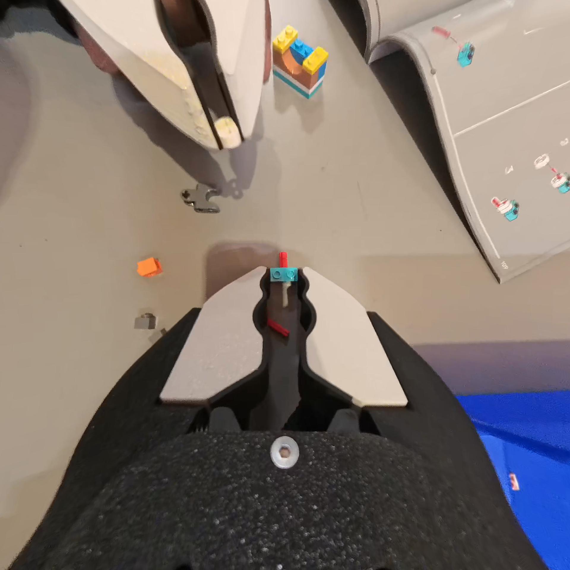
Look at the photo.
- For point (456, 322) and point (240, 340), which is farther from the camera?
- point (456, 322)
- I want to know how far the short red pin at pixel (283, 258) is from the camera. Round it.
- 14 cm
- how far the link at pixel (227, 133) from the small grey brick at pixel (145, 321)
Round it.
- 11 cm
